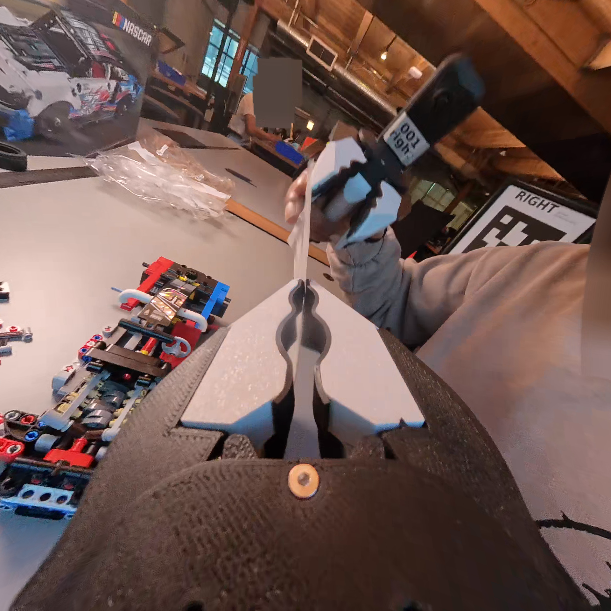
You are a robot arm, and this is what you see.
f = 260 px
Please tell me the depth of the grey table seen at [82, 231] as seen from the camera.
34.6 centimeters
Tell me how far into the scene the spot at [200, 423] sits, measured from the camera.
6.4 centimeters
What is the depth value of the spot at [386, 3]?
302.2 centimeters
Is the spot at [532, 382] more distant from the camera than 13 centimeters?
yes
